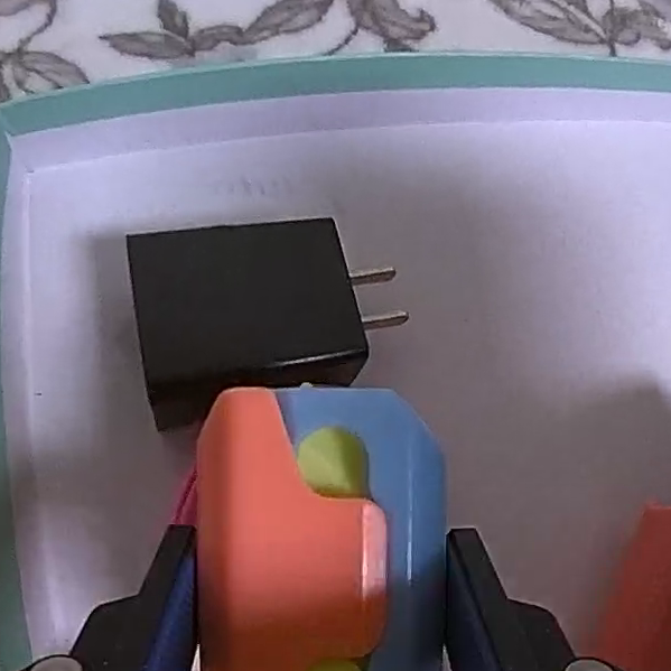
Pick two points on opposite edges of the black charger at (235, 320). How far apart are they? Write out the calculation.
Real size ≈ 5.0 cm
Opposite edges: (138, 334), (358, 303)
Size in the image = √((358 − 138)² + (334 − 303)²) = 222 px
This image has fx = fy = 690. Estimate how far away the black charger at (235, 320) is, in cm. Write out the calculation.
Depth = focal length × real size / size in the image = 690 × 5.0 / 222 = 15.5 cm
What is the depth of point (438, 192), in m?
0.20
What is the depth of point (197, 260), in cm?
15.4
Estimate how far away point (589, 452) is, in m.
0.18
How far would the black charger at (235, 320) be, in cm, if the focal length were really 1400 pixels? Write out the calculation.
Depth = focal length × real size / size in the image = 1400 × 5.0 / 222 = 31.5 cm
